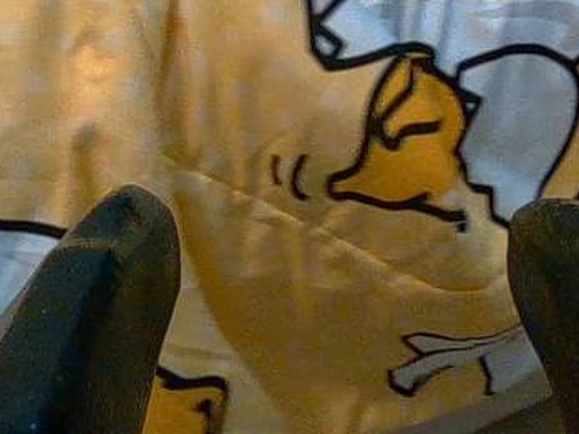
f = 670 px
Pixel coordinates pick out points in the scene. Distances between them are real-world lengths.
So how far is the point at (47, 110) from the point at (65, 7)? 4.9 centimetres
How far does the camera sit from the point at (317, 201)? 35.4 centimetres
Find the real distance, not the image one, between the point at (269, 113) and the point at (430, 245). 11.2 centimetres
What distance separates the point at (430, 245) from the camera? 36.0 centimetres
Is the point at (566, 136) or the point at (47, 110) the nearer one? The point at (47, 110)
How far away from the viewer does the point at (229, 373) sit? 36.7 centimetres
